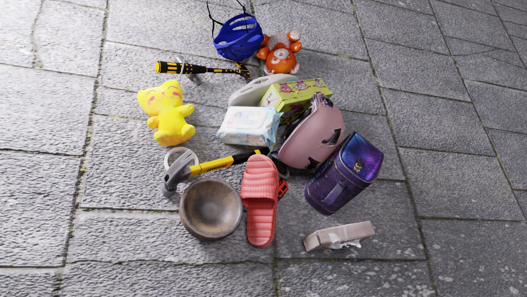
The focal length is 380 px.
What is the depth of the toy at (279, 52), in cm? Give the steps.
Edge pixels: (257, 51), (299, 50)
True span ≈ 14.6 cm
Span in the image = √((299 - 257)² + (51 - 50)²) = 42 px
Depth = focal length · true span / span in the image = 380 · 14.6 / 42 = 132.1 cm
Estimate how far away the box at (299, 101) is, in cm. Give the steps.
Edge pixels: (258, 106), (332, 92)
True span ≈ 24.0 cm
Span in the image = √((332 - 258)² + (106 - 92)²) = 75 px
Depth = focal length · true span / span in the image = 380 · 24.0 / 75 = 121.6 cm
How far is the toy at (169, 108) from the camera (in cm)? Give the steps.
Edge pixels: (158, 86), (180, 143)
True span ≈ 17.3 cm
Span in the image = √((180 - 158)² + (143 - 86)²) = 61 px
Depth = focal length · true span / span in the image = 380 · 17.3 / 61 = 107.8 cm
